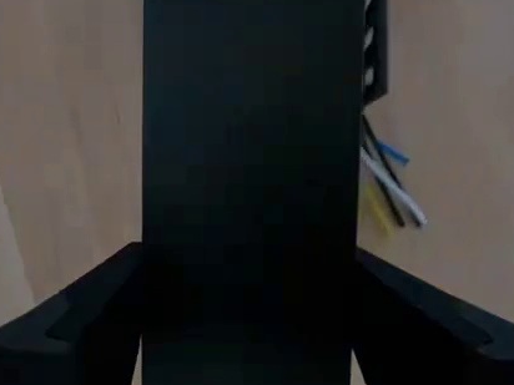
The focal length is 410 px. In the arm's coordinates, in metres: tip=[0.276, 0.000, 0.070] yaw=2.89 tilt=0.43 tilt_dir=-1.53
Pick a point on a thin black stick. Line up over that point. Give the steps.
Thin black stick: pixel (393, 176)
Going straight down, the gripper lands at: (246, 260)
Error right in the image ≈ 0.061 m
Error up in the image ≈ 0.028 m
Image right, in the arm's axes = (cos(yaw), sin(yaw)) = (cos(2.89), sin(2.89)) = (-0.969, 0.249)
Image up, in the arm's axes = (-sin(yaw), cos(yaw)) = (-0.249, -0.969)
Move = error right * image right + error up * image up = 0.061 * (-0.969, 0.249) + 0.028 * (-0.249, -0.969) = (-0.066, -0.012) m
New position = tip + move = (0.276, 0.000) + (-0.066, -0.012) = (0.210, -0.012) m
Distance to move = sqrt((-0.066)^2 + (-0.012)^2) = 0.067 m
Lined up already (within 0.02 m)? 0.067 >= 0.02, so no
